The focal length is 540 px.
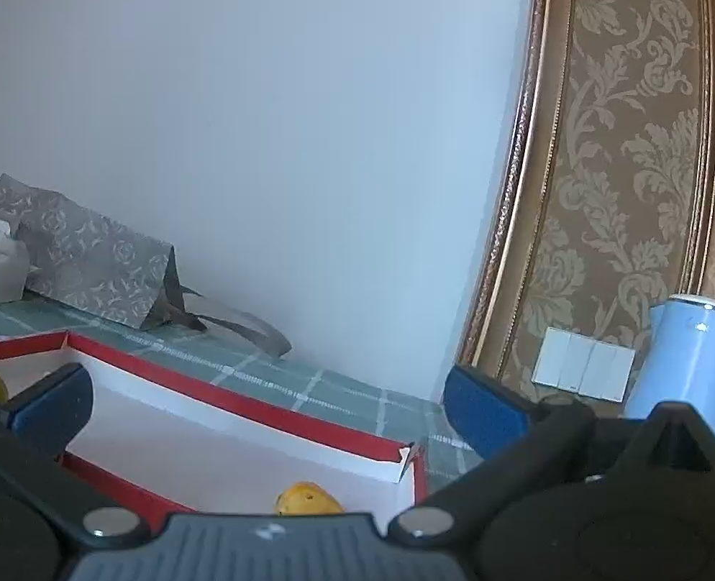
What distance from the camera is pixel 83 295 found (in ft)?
1.972

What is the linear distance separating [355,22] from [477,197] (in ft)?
1.257

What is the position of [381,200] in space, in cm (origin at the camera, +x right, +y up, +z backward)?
(4.2, 15.1, -89.8)

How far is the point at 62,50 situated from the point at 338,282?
75.0cm

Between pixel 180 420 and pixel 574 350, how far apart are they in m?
0.628

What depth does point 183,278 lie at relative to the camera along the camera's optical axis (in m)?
0.913

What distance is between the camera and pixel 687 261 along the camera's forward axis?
0.790 m

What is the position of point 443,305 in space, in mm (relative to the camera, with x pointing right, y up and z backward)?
(145, -27, -899)

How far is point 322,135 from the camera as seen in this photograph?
89.9cm

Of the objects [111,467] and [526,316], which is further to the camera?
[526,316]

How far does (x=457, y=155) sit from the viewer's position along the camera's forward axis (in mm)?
891

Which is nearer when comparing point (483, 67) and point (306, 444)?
point (306, 444)

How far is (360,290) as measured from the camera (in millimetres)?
904

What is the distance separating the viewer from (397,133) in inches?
35.20

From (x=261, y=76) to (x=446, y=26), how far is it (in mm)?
352

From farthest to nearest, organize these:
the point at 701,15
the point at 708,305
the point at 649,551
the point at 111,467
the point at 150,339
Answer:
the point at 701,15 → the point at 150,339 → the point at 708,305 → the point at 111,467 → the point at 649,551

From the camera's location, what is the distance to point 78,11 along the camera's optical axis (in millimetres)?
912

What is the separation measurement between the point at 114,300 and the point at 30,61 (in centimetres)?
71.3

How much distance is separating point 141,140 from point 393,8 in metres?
0.533

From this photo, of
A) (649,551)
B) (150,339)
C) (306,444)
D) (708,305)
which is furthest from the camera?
(150,339)

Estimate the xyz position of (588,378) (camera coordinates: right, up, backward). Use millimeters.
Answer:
(376, -146, -803)

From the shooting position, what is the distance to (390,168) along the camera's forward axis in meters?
0.896

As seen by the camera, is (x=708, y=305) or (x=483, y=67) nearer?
(x=708, y=305)
